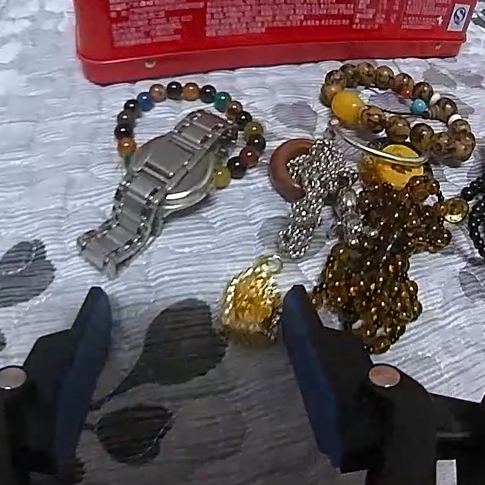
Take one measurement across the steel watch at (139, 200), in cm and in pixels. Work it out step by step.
Physical span ≈ 7.0 cm
Opposite edges: (79, 252), (232, 123)
Span in pixels = √((232 - 79)² + (252 - 123)²) = 200 px
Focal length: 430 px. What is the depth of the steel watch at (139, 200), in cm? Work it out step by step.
Distance = focal length · physical span / span in pixels = 430 · 7.0 / 200 = 15.1 cm
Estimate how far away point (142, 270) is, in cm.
13.4
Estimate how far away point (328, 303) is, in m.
0.120
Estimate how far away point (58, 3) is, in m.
0.267
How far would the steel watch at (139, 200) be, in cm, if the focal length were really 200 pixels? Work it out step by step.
Distance = focal length · physical span / span in pixels = 200 · 7.0 / 200 = 7.0 cm
